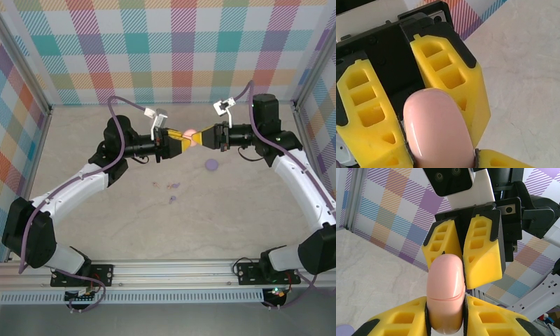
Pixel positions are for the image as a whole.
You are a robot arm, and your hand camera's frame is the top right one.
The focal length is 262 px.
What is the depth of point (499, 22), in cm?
72.0
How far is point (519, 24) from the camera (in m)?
0.657
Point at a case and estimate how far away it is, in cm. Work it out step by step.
Location: (436, 151)
Edge pixels: (415, 161), (474, 147)
Size in pixels = √((474 - 415)² + (161 - 147)²) = 61 px
Physical size ≈ 1.9 cm
Distance = focal length · physical size / size in pixels = 262 · 1.9 / 61 = 8.2 cm
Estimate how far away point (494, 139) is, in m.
0.507
